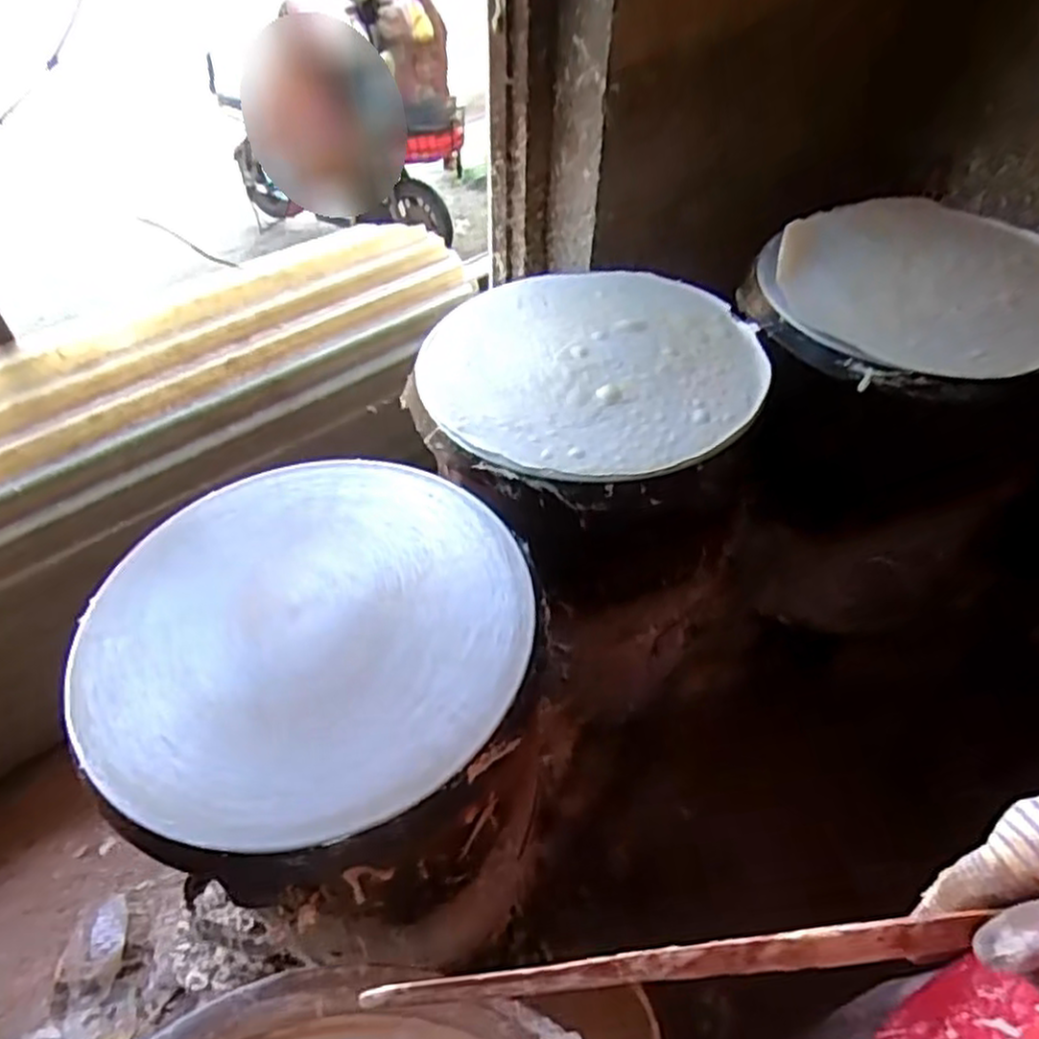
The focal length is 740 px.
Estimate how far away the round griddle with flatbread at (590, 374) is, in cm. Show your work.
Edge pixels: (412, 374), (771, 374)
True size ≈ 38.5 cm
Size in pixels = 771 − 412 = 359 px
Distance = focal length × true size ÷ size in pixels = 740 × 38.5 ÷ 359 = 79.4 cm
